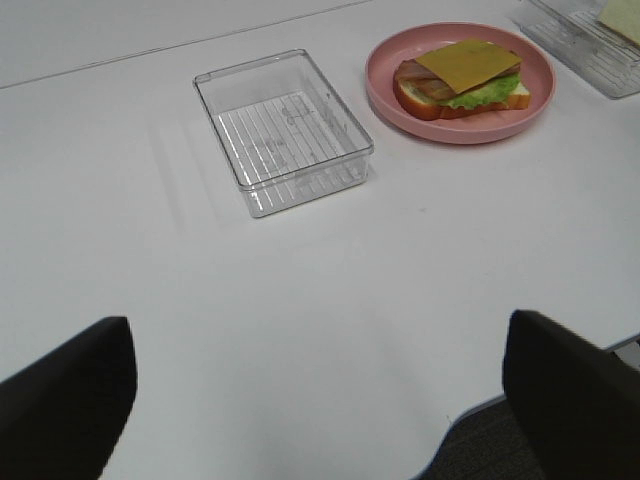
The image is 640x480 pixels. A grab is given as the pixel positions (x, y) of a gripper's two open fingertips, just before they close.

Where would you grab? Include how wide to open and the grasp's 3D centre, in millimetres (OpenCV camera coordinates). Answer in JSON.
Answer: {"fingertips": [[324, 135], [362, 121]], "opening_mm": 46, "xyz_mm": [27, -95, 521]}

